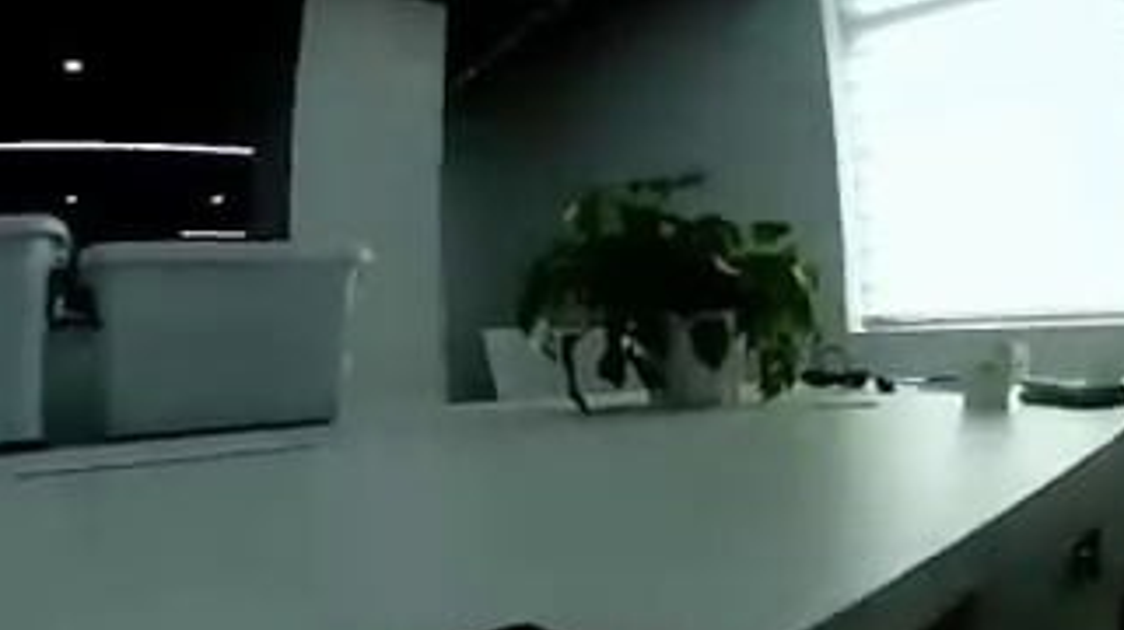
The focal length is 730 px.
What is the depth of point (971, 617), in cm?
24.9
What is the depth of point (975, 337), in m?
2.246
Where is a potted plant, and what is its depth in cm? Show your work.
Location: (691, 299)
Endpoints: (522, 294), (813, 287)
Size in the image = √((813 - 522)² + (294 - 287)²) = 291 px
Real size ≈ 40.6 cm
Distance from the camera = focal length × real size / size in the image = 730 × 40.6 / 291 = 101.8 cm
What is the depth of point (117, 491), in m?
0.404
